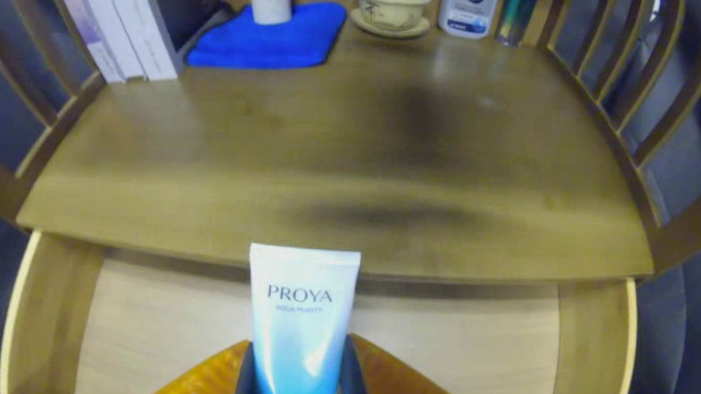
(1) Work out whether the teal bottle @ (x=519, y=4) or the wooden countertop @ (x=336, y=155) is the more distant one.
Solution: The teal bottle
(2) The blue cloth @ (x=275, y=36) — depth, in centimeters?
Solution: About 28.2 centimeters
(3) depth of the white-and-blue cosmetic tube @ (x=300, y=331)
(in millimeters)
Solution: About 116 millimeters
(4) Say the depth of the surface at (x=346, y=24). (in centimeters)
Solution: About 34.1 centimeters
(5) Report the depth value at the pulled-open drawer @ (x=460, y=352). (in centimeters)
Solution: About 25.4 centimeters
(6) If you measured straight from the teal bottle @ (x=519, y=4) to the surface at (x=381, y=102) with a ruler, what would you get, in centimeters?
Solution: About 26.4 centimeters
